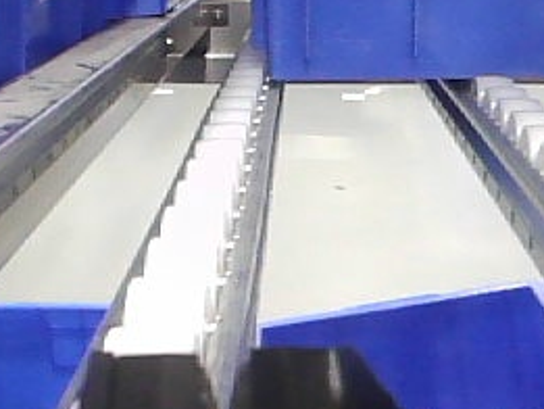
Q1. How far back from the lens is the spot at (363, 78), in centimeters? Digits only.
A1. 67.0

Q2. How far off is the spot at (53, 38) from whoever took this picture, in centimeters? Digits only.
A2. 63.9

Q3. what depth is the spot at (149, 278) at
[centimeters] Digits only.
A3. 29.5

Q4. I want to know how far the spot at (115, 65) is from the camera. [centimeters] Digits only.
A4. 63.6

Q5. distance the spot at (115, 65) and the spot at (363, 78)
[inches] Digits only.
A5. 6.4

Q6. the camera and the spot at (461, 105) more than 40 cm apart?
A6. Yes.

